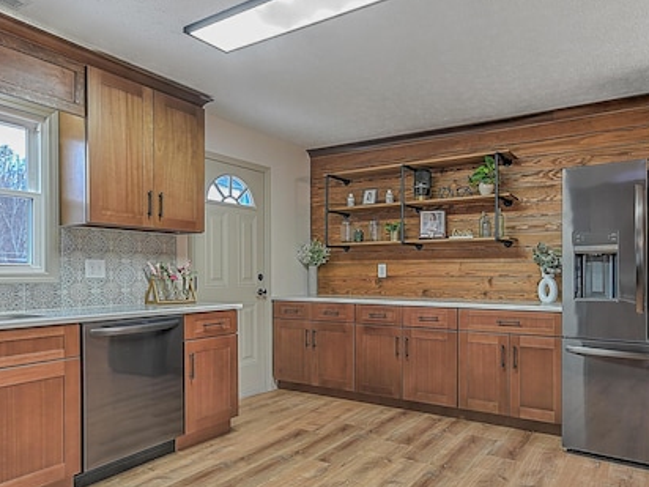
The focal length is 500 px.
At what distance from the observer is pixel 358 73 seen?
11.1 feet

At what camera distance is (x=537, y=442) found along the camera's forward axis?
10.6ft

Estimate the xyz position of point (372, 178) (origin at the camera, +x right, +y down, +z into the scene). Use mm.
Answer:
(497, -640, 5088)

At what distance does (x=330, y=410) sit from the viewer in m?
4.11

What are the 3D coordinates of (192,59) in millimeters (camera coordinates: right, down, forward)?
(-788, -1116, 3240)

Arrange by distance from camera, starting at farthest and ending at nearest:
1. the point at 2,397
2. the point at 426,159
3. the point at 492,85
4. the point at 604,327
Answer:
the point at 426,159
the point at 492,85
the point at 604,327
the point at 2,397

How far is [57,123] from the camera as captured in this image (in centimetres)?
329

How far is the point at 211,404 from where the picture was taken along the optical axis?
11.1 ft

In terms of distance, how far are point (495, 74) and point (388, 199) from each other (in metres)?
1.68

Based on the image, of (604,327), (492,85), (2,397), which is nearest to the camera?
(2,397)

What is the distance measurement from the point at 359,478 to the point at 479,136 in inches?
121

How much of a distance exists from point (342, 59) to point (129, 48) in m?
1.24

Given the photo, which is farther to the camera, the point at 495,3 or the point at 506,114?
the point at 506,114

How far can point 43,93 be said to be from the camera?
299 centimetres

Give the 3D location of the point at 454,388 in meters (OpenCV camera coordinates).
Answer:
(1.01, 1.13, 3.78)

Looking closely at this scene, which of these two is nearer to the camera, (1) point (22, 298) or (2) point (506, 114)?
(1) point (22, 298)

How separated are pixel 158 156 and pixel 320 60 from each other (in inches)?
49.6

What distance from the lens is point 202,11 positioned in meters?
2.67

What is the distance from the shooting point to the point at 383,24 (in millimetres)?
2727

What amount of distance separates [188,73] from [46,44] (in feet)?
2.60

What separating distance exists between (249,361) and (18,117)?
8.53ft

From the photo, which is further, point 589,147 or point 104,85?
point 589,147

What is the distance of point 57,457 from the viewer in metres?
2.56
